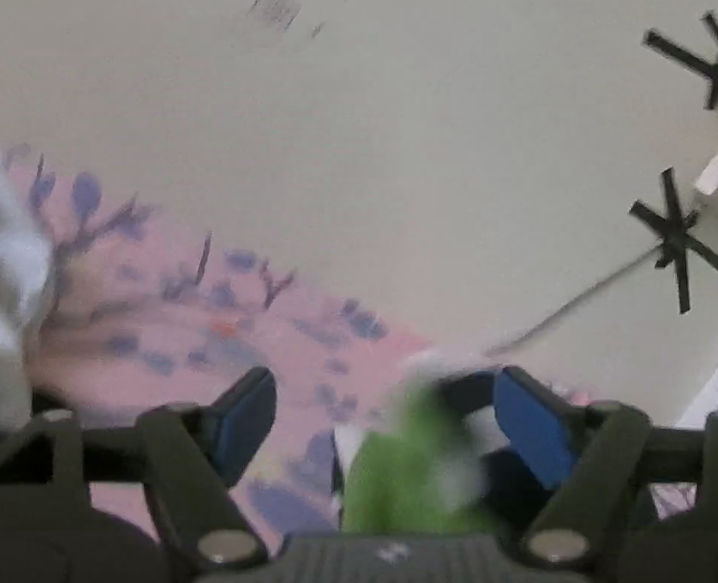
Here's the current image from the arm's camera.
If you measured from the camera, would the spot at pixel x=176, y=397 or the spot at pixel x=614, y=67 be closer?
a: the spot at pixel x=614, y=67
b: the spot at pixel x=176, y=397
b

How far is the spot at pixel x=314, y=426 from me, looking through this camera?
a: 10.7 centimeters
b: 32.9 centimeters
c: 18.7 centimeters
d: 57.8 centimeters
b

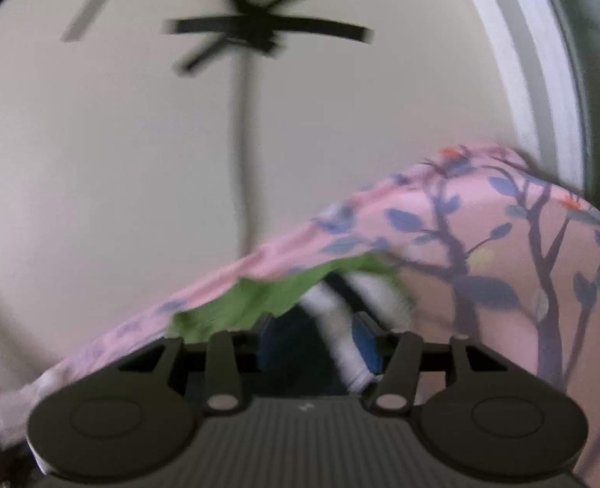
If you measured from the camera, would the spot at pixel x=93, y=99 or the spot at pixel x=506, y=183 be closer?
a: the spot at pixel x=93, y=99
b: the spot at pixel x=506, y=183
b

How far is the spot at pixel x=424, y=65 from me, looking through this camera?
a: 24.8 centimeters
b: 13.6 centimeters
a

